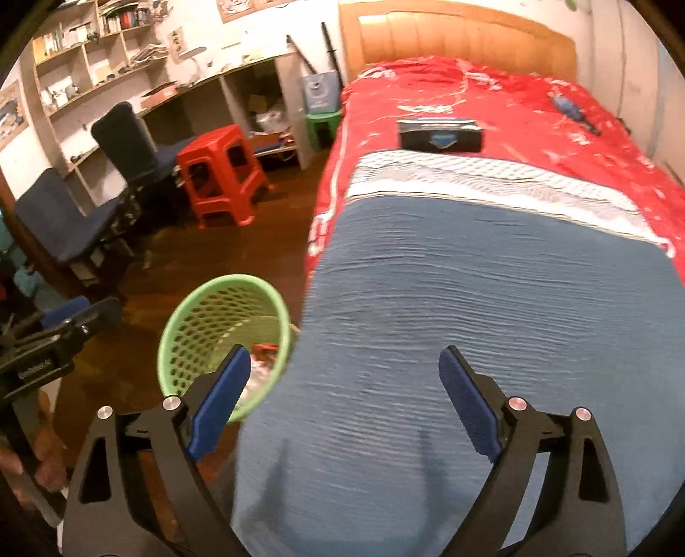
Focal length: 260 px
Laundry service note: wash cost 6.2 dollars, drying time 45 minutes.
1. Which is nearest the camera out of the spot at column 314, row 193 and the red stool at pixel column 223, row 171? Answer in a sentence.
It's the red stool at pixel column 223, row 171.
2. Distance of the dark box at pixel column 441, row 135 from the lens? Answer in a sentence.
It's 435 millimeters away.
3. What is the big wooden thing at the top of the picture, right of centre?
It is the wooden headboard of a bed.
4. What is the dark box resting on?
The dark box is resting on the red patterned cover of the bed.
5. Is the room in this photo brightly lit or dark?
Bright
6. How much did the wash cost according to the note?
6.2 dollars
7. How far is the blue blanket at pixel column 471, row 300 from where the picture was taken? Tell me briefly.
Maybe 227 millimeters.
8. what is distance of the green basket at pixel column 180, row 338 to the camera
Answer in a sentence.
I'd estimate 431 millimeters.
